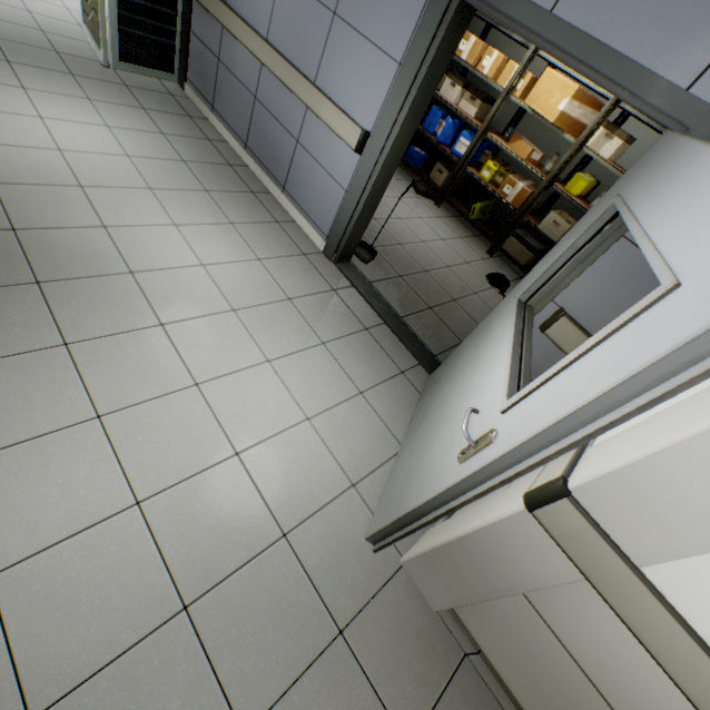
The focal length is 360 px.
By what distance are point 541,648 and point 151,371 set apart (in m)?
2.35

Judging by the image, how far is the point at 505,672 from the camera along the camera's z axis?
1692 millimetres

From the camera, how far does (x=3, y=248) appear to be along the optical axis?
7.12 feet

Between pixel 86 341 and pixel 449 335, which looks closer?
pixel 86 341

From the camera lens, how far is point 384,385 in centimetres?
279

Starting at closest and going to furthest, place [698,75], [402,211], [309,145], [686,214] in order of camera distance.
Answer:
[686,214] → [698,75] → [309,145] → [402,211]

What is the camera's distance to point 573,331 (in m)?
2.17

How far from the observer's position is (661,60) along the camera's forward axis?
1.65 metres

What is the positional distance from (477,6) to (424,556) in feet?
10.2

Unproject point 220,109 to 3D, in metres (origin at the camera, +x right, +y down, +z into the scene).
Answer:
(-1.58, -2.89, 4.19)

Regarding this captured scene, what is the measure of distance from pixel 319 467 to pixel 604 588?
1.41 metres

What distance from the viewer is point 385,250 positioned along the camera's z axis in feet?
13.7

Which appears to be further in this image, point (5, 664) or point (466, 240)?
point (466, 240)

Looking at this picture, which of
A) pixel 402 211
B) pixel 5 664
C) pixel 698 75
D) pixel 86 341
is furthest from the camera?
pixel 402 211

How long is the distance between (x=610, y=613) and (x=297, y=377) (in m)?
1.94

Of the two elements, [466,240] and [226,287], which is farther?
[466,240]

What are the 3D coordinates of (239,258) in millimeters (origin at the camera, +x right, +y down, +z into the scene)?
(-976, -816, 3015)

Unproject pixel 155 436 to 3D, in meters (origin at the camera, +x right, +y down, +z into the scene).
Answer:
(-1.04, 0.43, 1.86)

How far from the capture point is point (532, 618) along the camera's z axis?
1.50 m

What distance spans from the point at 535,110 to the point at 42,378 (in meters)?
5.68

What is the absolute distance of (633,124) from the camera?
4.48 m

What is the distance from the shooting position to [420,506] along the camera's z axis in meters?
1.57

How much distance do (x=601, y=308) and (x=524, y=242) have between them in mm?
3374
